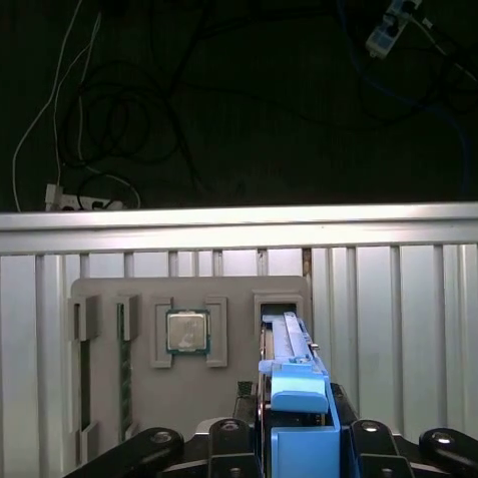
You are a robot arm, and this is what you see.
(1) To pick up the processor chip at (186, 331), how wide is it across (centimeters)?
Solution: 3.6 centimeters.
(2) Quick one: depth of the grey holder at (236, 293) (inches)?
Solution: 13.6 inches.
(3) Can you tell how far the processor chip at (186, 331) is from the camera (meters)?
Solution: 0.333 meters.
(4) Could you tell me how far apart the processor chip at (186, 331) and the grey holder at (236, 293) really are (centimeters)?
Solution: 5.3 centimeters.
